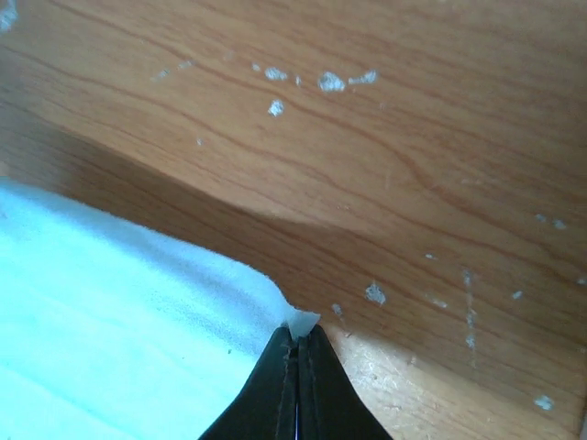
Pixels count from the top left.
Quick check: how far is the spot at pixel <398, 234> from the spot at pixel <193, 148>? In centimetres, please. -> Around 6.6 centimetres.
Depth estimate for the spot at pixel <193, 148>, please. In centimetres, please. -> Around 11.0 centimetres.
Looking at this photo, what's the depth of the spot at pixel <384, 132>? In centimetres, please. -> Around 9.4 centimetres.
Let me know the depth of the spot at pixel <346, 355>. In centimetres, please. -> Around 10.8 centimetres.
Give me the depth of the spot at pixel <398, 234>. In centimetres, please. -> Around 9.8 centimetres.
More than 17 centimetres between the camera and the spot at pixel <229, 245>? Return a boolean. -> False
